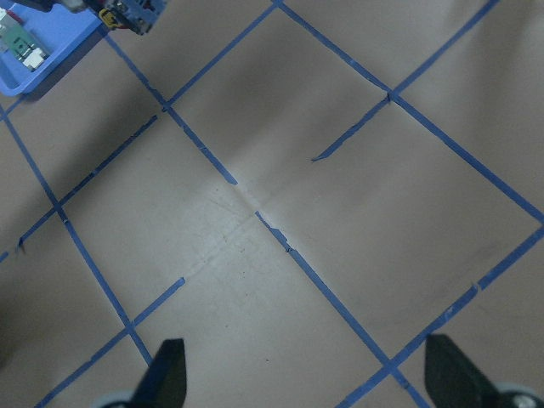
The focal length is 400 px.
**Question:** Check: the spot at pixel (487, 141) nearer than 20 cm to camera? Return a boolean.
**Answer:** False

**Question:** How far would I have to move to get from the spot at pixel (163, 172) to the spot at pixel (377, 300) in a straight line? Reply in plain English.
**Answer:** Around 35.6 cm, point to point.

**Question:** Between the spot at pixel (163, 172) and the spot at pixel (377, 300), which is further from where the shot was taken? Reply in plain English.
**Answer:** The spot at pixel (163, 172).

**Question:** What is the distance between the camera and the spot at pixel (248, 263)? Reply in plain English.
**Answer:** Estimated at 52.5 cm.

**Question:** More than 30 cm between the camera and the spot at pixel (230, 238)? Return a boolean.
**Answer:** True

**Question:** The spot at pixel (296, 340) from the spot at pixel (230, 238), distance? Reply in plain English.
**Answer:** Looks like 15.8 cm.

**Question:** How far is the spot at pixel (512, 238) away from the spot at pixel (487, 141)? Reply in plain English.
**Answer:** About 12.2 cm, straight-line.

